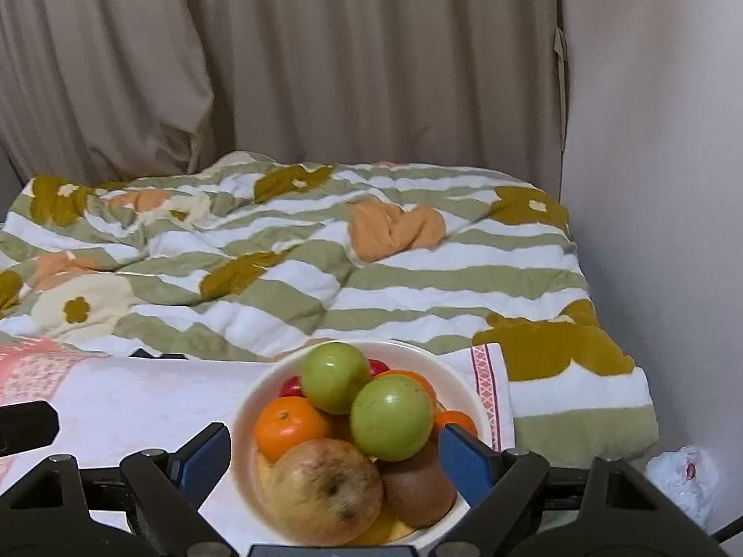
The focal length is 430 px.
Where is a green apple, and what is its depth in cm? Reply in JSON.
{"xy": [336, 368], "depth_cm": 29.3}
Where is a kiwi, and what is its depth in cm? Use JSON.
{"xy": [422, 494], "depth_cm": 26.0}
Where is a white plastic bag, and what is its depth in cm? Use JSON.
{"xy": [684, 476], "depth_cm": 47.7}
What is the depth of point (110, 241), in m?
1.01
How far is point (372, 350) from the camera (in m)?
0.37
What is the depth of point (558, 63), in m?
0.89
